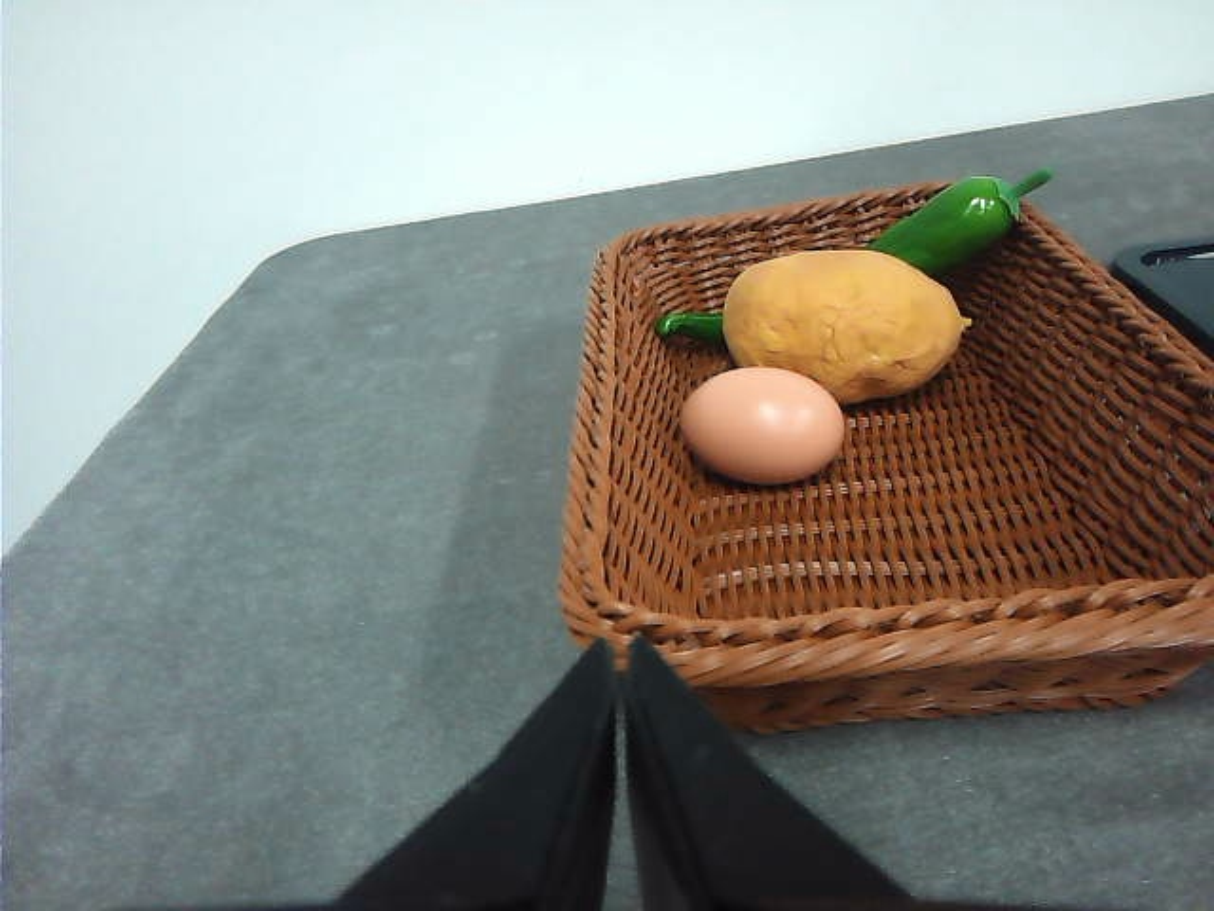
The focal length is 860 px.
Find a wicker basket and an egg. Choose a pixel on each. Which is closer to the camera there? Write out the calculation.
Wicker basket: at (892, 665), depth ≈ 19.2 cm
Egg: at (763, 424), depth ≈ 30.4 cm
Compare the depths: 19.2 < 30.4
Answer: wicker basket
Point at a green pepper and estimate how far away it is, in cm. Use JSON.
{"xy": [958, 224], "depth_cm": 36.7}
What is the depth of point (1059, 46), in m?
0.66
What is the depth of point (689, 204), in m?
0.66
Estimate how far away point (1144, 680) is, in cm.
22.4
